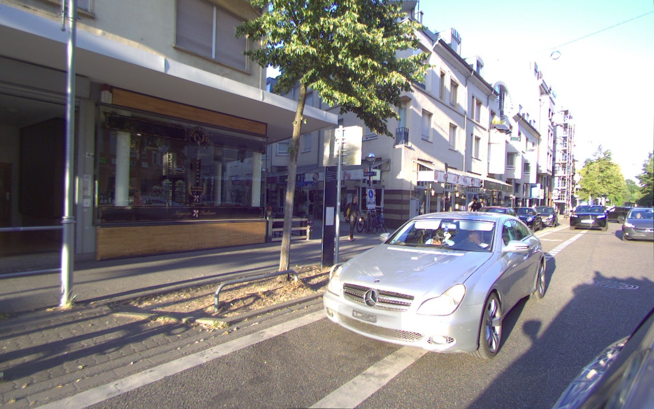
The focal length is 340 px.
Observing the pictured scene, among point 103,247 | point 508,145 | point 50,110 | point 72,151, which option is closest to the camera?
point 72,151

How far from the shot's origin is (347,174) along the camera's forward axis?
19.1 m

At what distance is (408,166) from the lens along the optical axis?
17.6 meters

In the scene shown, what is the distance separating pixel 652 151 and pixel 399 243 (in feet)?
263

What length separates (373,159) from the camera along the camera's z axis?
62.6ft

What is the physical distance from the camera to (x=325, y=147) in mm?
7237

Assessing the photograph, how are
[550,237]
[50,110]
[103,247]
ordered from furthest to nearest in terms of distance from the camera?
[550,237] → [50,110] → [103,247]

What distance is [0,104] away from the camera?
7.63m

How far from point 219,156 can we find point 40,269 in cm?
648

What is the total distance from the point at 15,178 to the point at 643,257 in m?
18.6

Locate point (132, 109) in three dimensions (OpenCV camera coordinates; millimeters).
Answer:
(-4285, -1968, 7618)

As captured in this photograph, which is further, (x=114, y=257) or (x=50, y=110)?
(x=50, y=110)

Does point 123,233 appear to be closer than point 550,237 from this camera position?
Yes

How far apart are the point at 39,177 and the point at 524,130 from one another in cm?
4174

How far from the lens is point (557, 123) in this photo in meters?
54.7

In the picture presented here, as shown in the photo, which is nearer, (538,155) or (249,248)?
(249,248)

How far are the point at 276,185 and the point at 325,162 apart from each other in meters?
23.2

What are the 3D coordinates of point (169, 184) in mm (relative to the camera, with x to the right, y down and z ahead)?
(-7779, -785, 17214)

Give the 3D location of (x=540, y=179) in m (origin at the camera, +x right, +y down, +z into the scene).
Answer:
(28.80, -2.75, 44.80)

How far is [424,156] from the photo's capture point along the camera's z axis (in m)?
18.9

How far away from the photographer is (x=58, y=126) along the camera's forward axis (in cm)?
874

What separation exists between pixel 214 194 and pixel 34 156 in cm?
583

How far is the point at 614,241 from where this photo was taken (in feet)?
45.8
